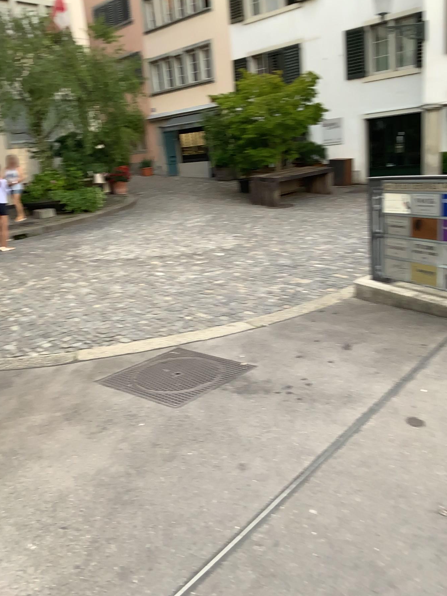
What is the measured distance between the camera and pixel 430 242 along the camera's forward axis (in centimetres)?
448

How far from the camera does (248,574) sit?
1.85 meters

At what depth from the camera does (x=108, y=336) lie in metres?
4.78

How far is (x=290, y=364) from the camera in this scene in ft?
12.4

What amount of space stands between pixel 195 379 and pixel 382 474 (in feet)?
5.30

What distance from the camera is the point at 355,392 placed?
3.20 m

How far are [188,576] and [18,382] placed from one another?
95.6 inches

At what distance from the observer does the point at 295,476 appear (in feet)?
7.83

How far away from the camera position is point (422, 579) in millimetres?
1763

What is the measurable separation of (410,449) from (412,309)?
242cm

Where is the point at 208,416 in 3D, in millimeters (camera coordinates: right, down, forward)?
(-89, 687, 3063)

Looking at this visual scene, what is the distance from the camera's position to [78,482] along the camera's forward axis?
249 cm

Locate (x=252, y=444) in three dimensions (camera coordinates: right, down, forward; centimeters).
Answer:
(15, 75, 270)

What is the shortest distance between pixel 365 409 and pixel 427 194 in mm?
2320

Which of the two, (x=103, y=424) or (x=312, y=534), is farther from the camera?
(x=103, y=424)

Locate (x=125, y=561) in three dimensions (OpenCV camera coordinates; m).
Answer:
(-0.36, 0.97, 1.96)

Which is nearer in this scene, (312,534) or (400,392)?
(312,534)

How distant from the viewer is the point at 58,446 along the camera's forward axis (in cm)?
284

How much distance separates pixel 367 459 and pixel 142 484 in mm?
1044

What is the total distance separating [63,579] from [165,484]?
619 mm
